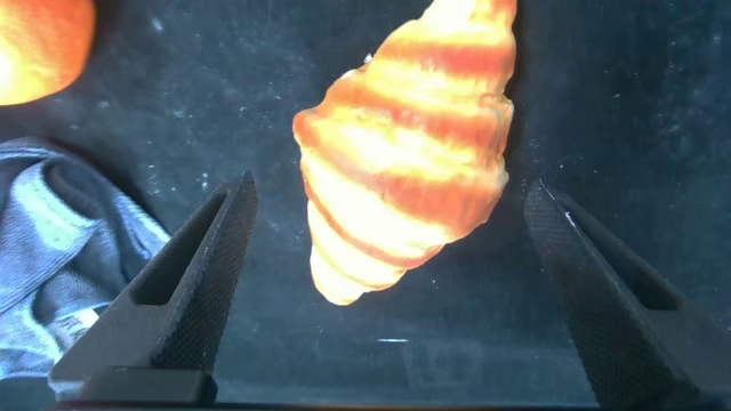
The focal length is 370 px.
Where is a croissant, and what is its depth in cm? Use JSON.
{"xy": [408, 148], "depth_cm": 12.2}
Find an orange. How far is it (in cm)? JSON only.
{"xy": [33, 46], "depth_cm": 12.2}
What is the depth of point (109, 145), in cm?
18.2
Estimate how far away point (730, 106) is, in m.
0.138
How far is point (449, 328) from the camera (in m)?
0.222
